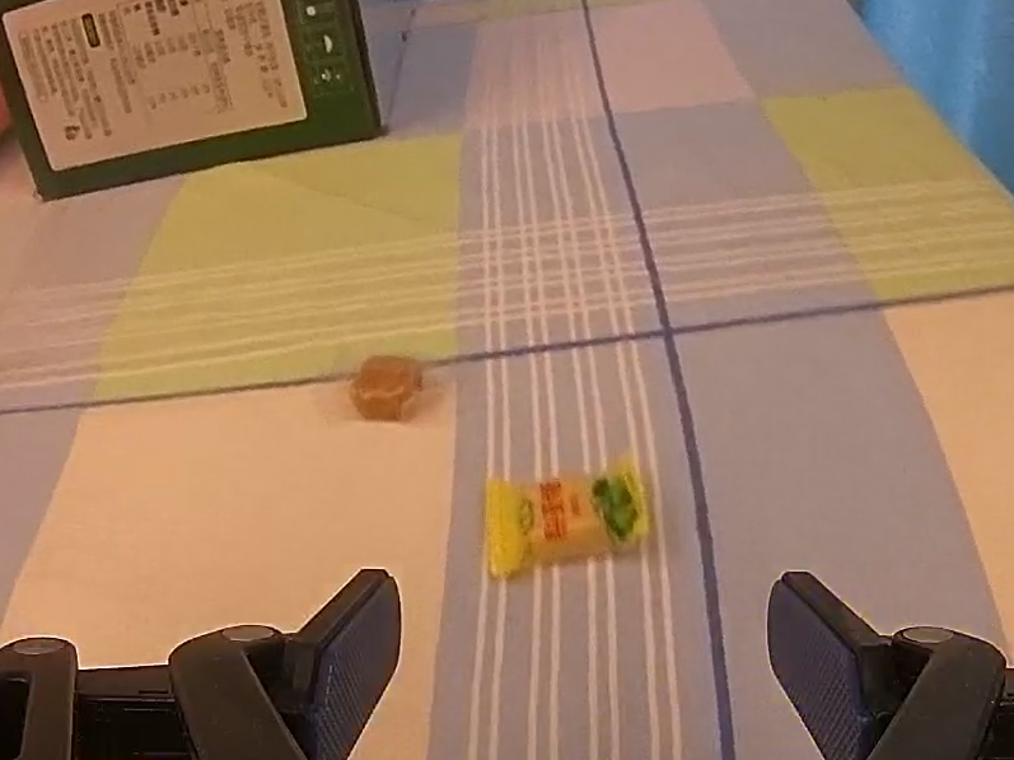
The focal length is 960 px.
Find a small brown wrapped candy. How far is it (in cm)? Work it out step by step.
Position in the image: (387, 387)
Endpoints: (347, 388), (425, 388)
Size in pixels = 425 − 347 = 78 px
Real size ≈ 2.7 cm
Depth = focal length × real size ÷ size in pixels = 960 × 2.7 ÷ 78 = 33.2 cm
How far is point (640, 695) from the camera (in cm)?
22.8
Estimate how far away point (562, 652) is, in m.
0.24
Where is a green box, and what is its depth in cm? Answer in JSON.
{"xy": [187, 63], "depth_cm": 43.1}
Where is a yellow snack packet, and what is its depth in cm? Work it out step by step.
Position in the image: (569, 523)
Endpoints: (486, 531), (648, 504)
Size in pixels = √((648 − 486)² + (531 − 504)²) = 164 px
Real size ≈ 4.6 cm
Depth = focal length × real size ÷ size in pixels = 960 × 4.6 ÷ 164 = 26.9 cm
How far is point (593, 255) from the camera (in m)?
0.37
